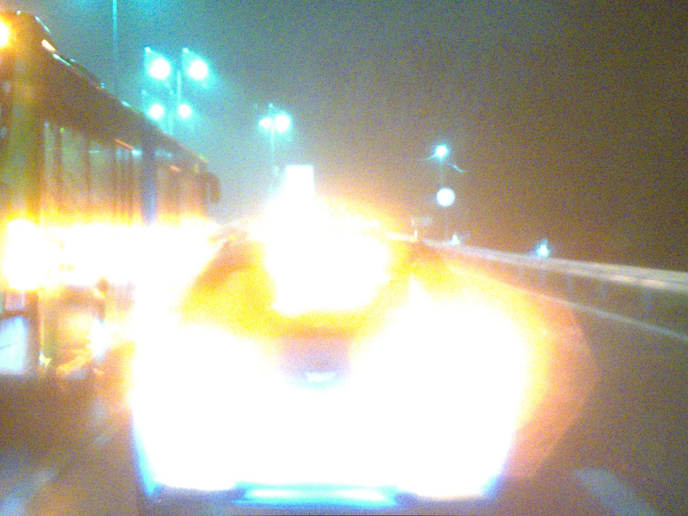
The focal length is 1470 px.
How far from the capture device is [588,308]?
28773 mm

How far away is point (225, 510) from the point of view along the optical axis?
6.12m

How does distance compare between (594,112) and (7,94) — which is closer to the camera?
(7,94)

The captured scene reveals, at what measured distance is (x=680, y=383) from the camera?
14.8 meters

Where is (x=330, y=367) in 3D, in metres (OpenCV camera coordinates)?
(-0.06, 0.46, 6.22)

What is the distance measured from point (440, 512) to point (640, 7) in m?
28.2

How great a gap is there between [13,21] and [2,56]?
274 mm

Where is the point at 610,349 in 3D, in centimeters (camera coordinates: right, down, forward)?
(354, 121, 1959)

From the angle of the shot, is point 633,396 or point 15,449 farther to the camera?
point 633,396

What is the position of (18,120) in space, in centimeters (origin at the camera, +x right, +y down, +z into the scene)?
(-231, -97, 1048)

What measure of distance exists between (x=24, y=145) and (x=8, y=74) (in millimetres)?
514

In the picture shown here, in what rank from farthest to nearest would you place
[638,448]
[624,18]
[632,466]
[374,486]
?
[624,18] > [638,448] > [632,466] > [374,486]

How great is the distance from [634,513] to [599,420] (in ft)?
13.1

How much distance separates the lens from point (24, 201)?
10.5 m

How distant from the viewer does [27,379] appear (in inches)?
415

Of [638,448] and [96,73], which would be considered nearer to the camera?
[638,448]

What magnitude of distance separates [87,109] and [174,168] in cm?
627

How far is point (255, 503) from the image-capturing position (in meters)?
6.21

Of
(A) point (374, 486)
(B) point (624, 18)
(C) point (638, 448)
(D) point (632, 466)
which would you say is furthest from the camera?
(B) point (624, 18)

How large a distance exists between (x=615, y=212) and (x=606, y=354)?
3234cm

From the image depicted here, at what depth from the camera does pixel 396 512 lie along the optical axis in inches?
246

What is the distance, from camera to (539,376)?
15.3 m

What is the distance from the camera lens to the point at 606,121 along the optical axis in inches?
1745
